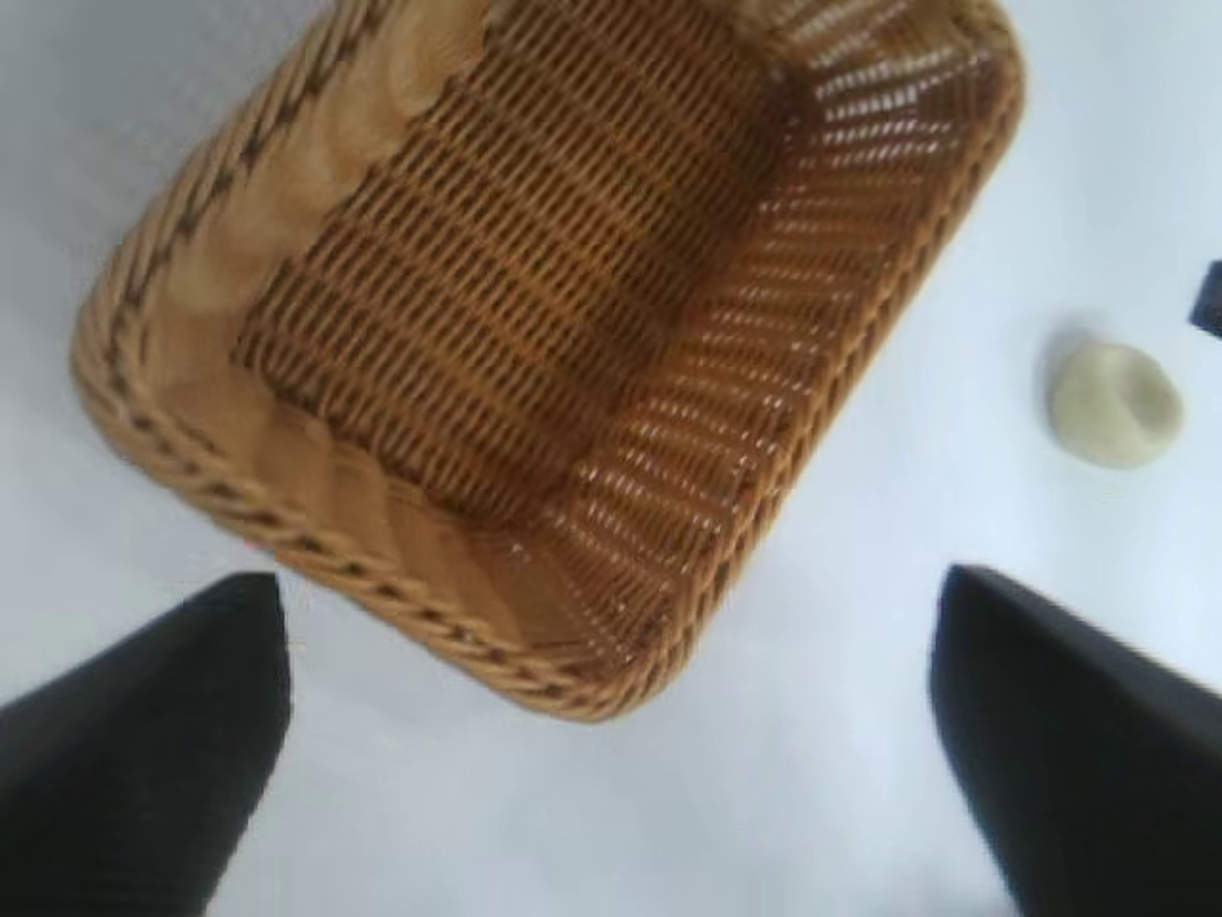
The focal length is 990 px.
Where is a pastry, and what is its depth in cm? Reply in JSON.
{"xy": [1114, 404], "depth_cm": 47.3}
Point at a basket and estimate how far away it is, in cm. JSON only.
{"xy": [411, 614], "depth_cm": 25.2}
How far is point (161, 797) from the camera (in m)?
0.09
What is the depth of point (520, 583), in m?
0.32
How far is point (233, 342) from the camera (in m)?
0.30
